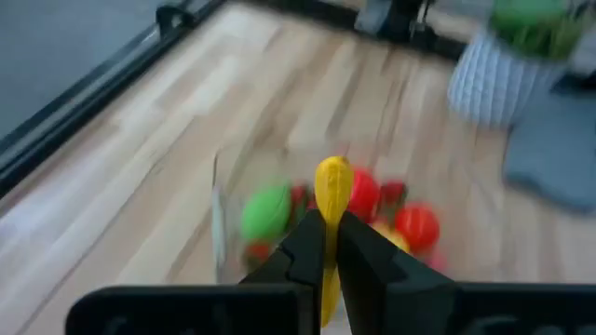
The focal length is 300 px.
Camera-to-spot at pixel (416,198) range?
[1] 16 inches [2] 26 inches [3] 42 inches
1

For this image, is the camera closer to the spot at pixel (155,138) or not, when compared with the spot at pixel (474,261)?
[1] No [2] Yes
1

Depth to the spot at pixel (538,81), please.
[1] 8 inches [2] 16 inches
2

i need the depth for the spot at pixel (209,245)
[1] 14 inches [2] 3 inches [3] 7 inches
1

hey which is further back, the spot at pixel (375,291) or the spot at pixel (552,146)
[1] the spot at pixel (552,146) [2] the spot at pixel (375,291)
1

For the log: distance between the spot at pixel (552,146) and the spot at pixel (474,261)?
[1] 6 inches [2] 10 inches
2

